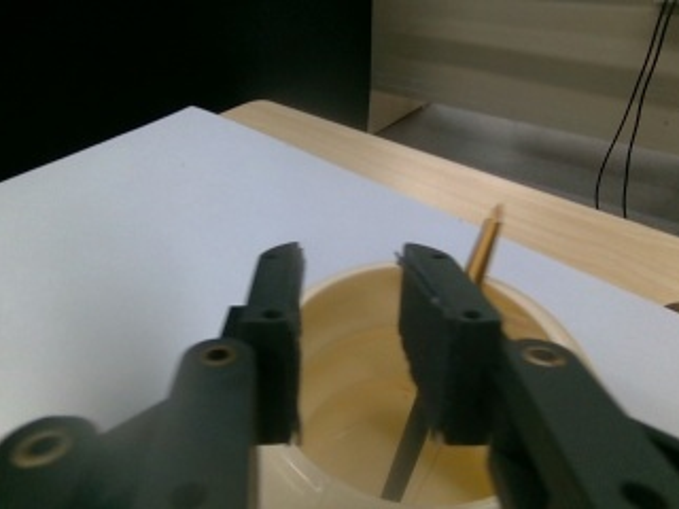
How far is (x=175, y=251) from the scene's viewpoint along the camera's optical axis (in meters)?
0.335

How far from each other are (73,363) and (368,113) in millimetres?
1255

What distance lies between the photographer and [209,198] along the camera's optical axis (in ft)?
1.278

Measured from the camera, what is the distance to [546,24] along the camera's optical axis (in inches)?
48.68

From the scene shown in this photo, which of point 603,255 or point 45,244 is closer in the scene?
point 603,255

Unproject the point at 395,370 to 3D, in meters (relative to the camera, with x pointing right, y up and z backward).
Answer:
(0.023, -0.047, -0.190)

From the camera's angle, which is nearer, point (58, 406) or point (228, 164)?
point (58, 406)

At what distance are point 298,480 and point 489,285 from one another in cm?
8.2

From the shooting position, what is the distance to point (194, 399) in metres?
0.059

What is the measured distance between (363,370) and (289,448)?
0.274 feet

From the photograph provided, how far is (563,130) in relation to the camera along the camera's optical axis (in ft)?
4.429

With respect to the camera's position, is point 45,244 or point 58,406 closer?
point 58,406

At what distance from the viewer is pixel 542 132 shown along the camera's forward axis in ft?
5.954

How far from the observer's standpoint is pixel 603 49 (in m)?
1.180

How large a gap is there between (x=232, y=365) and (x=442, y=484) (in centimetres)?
15.4

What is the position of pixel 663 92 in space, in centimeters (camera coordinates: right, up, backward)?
(77.7, 39.1, -115.2)

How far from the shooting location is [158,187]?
1.352 feet
